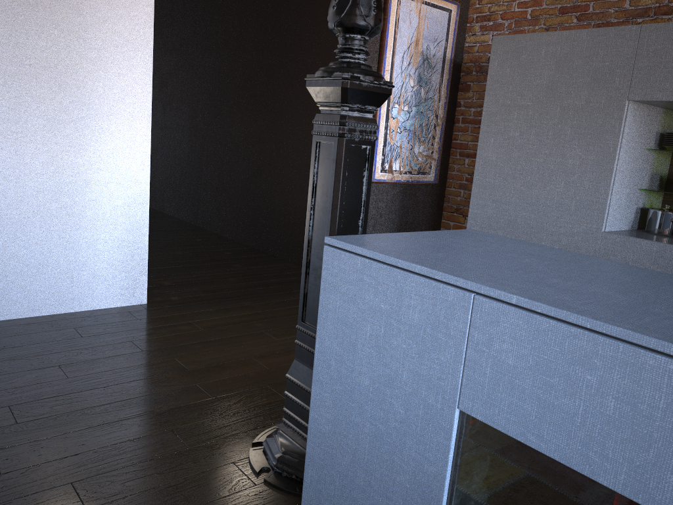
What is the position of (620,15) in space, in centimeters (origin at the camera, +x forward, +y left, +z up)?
(381, -186, 157)

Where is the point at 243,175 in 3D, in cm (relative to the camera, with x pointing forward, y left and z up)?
(547, 87, 75)

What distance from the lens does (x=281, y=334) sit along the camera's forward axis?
3205mm

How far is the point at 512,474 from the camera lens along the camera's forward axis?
1134 mm

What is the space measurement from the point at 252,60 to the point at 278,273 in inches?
80.0

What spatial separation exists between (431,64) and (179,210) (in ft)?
11.2

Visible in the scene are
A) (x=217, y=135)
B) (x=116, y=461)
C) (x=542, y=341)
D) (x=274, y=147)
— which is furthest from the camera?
(x=217, y=135)

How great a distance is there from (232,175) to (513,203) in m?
2.89

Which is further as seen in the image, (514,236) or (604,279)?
(514,236)

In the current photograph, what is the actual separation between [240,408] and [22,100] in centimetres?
188

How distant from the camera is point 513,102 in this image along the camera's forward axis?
3664 millimetres

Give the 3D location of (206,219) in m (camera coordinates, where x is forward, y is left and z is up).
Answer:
(6.10, 1.37, 0.38)

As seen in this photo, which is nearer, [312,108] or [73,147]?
[73,147]

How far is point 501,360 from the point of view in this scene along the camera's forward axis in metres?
1.11

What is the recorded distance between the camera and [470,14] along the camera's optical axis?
4724 mm

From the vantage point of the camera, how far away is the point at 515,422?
3.60 feet

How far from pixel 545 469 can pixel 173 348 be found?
215 centimetres

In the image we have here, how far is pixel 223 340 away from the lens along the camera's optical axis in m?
3.04

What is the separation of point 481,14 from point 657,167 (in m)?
1.94

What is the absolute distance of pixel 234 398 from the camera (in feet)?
7.88

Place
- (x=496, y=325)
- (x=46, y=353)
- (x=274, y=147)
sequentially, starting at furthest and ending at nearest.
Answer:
(x=274, y=147) > (x=46, y=353) > (x=496, y=325)

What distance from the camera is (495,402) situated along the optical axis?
113cm

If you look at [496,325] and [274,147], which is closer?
[496,325]
